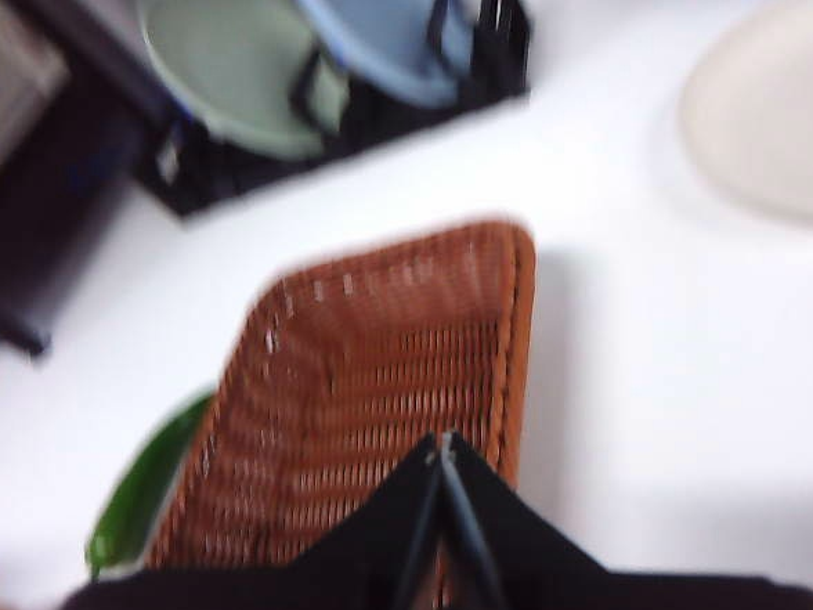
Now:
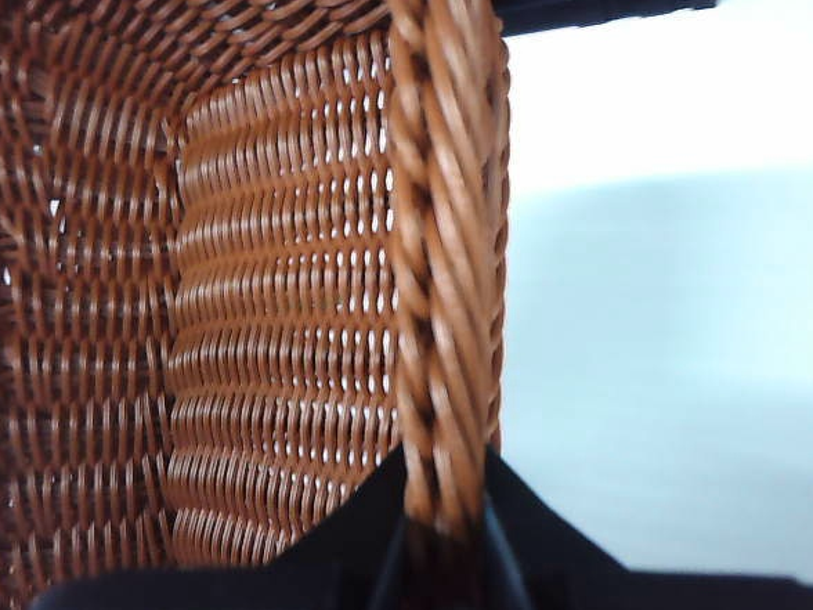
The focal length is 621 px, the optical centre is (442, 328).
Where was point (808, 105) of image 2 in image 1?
[616, 145]
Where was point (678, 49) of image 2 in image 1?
[511, 128]
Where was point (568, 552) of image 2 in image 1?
on the gripper
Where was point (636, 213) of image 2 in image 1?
hidden
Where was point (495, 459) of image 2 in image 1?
on the gripper
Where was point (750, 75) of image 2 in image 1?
[569, 134]
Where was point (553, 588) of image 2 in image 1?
on the gripper
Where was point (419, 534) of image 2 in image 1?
on the gripper
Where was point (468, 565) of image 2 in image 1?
on the gripper
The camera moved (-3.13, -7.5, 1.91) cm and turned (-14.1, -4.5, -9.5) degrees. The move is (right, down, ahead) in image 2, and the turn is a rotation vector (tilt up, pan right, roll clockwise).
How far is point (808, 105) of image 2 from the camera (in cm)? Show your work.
Same point in image 1: (616, 145)
Lens distortion: small
Corrected for the turn = (616, 145) rotated by (14.1, 4.5, 9.5) degrees = (738, -4)
Disparity in y = -4 - 105 = -109 px
Pixels from centre = -4 - 328 = -332 px
Depth = (focal length * move down - pixels from centre * move ahead) / disparity = (621 * (-7.5) - (-332) * 1.91) / (-109) = (-4657.5 - (-634.12)) / (-109) = -4023.38 / (-109) = 36.9 cm
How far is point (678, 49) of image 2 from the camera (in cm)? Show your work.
Same point in image 1: (511, 128)
Lens distortion: small
Corrected for the turn = (511, 128) rotated by (14.1, 4.5, 9.5) degrees = (623, -42)
Disparity in y = -42 - 49 = -91 px
Pixels from centre = -42 - 328 = -370 px
Depth = (focal length * move down - pixels from centre * move ahead) / disparity = (621 * (-7.5) - (-370) * 1.91) / (-91) = (-4657.5 - (-706.7)) / (-91) = -3950.8 / (-91) = 43.4 cm
